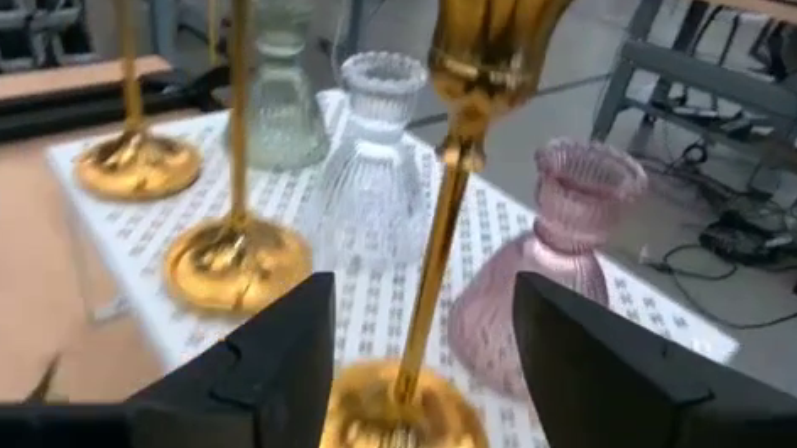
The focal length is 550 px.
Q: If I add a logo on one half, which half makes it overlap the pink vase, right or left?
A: Right.
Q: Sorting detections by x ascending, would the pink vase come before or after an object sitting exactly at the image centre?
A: After.
